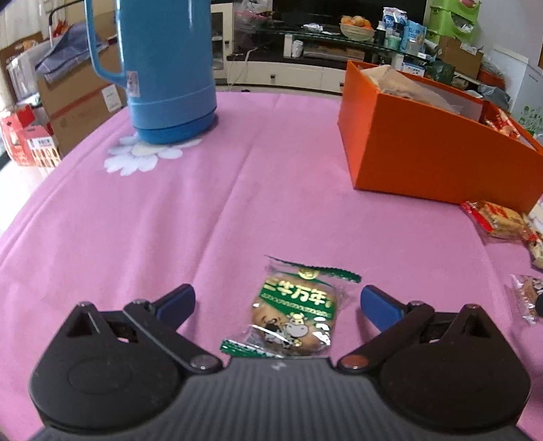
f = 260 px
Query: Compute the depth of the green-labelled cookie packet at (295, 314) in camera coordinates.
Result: Seen from the camera, the green-labelled cookie packet at (295, 314) lies at a depth of 137 mm.
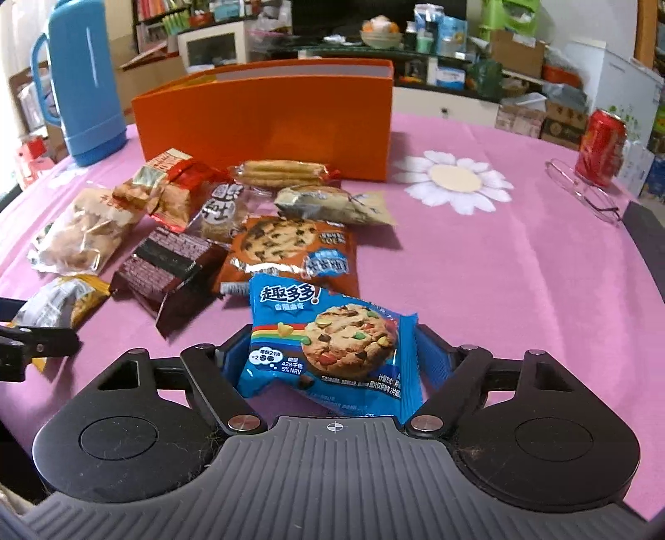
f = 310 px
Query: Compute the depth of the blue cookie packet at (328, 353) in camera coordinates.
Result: Seen from the camera, the blue cookie packet at (328, 353) lies at a depth of 110 mm.
